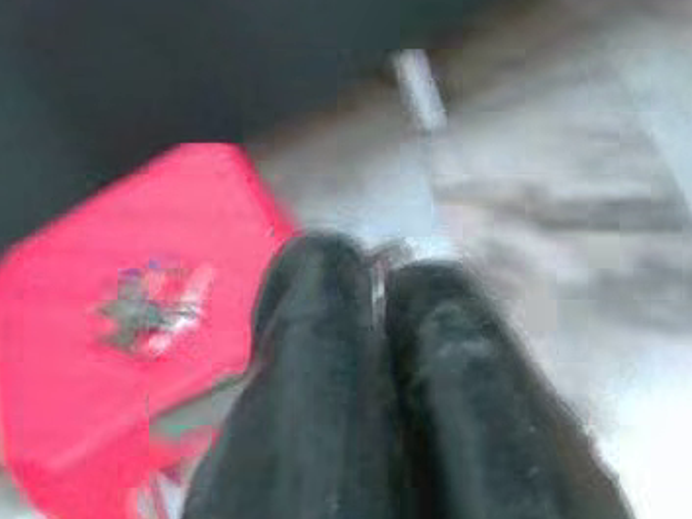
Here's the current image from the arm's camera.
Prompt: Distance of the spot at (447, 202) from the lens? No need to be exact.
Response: The spot at (447, 202) sits about 125 cm away.

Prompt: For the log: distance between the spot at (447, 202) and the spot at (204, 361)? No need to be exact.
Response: My estimate is 74 cm.

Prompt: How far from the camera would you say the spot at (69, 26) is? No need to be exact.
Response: It's roughly 92 cm from the lens.

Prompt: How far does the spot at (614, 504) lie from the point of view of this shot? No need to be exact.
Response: Depth: 6 cm.

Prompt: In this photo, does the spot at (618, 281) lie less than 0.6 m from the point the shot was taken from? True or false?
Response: False

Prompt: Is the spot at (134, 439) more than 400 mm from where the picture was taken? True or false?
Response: True

